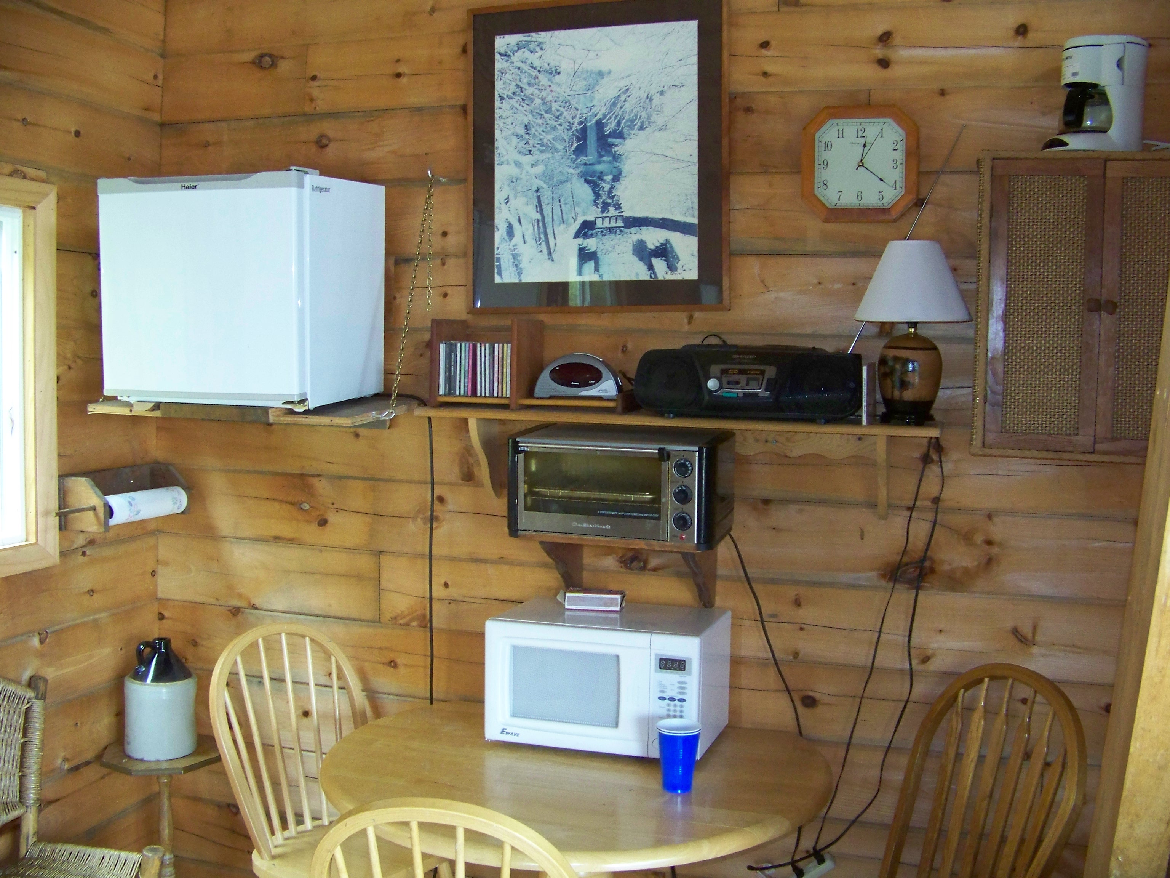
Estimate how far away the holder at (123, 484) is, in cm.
312.7
